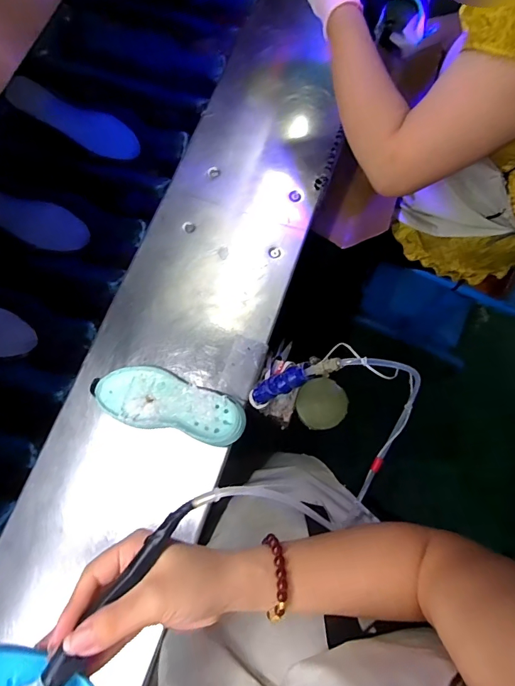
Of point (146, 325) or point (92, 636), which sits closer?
point (92, 636)

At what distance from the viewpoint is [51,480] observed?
1.724 ft

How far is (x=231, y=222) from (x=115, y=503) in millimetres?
436

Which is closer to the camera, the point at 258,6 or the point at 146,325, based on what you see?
the point at 146,325

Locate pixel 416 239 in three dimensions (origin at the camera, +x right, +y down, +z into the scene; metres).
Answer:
(0.290, -0.188, 0.741)

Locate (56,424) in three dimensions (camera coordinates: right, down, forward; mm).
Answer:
(-266, 108, 538)

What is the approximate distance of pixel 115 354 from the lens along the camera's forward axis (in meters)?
0.568

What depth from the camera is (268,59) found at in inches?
28.37

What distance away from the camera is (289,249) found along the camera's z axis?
2.026ft

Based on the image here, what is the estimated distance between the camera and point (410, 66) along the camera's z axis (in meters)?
0.866

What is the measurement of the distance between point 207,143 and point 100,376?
0.402 metres

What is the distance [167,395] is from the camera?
21.23 inches

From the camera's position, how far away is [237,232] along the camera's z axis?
24.50 inches

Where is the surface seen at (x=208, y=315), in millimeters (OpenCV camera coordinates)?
(-72, -41, 594)

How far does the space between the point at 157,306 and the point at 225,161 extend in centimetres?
26.1

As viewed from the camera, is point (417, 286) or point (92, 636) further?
point (417, 286)

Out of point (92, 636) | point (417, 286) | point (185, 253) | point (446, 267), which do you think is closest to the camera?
point (92, 636)

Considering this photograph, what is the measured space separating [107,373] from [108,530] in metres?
0.203

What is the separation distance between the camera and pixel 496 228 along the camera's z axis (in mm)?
620

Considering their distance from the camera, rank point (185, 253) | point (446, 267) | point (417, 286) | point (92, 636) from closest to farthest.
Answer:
point (92, 636)
point (185, 253)
point (446, 267)
point (417, 286)

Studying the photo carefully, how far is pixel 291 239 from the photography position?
0.620 m

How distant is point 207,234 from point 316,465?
1.305ft

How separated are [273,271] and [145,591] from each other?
45.3 centimetres
